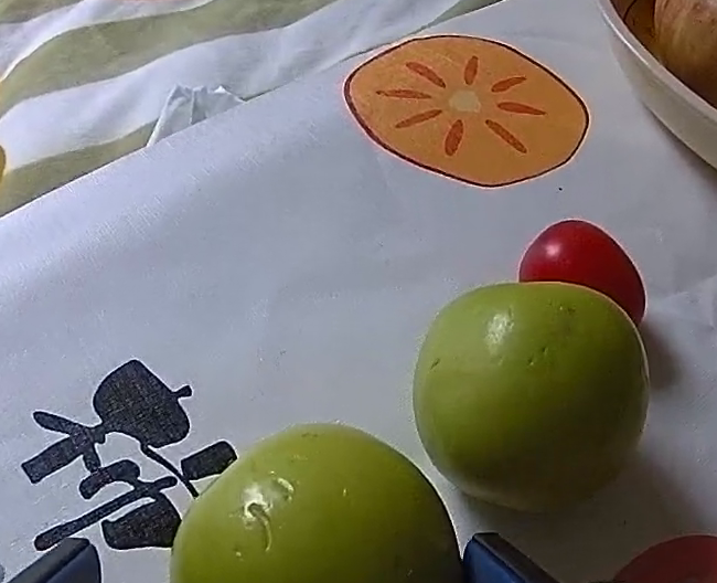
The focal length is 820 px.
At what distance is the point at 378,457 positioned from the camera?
0.141 metres

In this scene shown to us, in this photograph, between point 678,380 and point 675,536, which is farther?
point 678,380

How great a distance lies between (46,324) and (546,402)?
0.139m

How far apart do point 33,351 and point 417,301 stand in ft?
0.355

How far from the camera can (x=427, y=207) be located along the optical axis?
0.256 meters

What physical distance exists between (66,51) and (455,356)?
1.751ft

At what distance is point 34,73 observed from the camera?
580mm

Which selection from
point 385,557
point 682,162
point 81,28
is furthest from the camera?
point 81,28

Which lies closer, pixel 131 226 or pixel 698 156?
pixel 131 226

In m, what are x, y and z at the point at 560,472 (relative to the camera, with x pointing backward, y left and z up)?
(-0.168, -0.043, -0.037)

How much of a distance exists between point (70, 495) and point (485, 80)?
0.677 ft

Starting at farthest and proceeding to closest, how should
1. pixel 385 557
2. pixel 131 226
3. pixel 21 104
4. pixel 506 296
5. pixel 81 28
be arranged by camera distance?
1. pixel 81 28
2. pixel 21 104
3. pixel 131 226
4. pixel 506 296
5. pixel 385 557

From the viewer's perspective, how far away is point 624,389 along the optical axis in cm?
17.3

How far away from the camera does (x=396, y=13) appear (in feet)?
2.141

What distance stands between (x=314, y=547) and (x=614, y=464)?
0.266 ft

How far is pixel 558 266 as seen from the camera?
214 mm

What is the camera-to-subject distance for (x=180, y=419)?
0.204 m

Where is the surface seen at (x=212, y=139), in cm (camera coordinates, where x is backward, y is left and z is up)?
(-27.3, 4.9, 5.2)

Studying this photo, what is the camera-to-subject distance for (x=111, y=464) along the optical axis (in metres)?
0.195

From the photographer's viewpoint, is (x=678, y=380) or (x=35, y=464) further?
(x=678, y=380)

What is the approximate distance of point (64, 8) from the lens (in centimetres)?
64.2

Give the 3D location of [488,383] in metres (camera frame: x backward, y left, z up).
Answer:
(-0.164, -0.026, -0.018)

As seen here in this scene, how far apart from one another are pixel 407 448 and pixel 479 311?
0.154 feet
